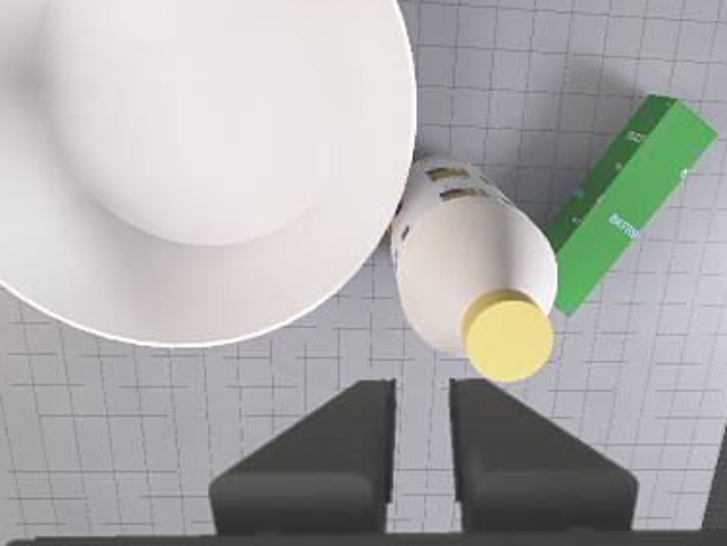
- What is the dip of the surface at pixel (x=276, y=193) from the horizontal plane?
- approx. 0°
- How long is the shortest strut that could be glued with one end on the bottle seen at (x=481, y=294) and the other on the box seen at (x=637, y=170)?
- approx. 27 mm
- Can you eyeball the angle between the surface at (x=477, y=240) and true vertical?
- approx. 27°
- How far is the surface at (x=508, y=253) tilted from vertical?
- approx. 27°
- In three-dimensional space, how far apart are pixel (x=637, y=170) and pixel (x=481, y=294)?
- approx. 190 mm
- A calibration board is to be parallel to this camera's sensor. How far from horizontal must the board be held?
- approx. 17°
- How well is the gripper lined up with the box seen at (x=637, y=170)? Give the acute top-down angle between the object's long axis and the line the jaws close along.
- approx. 54°
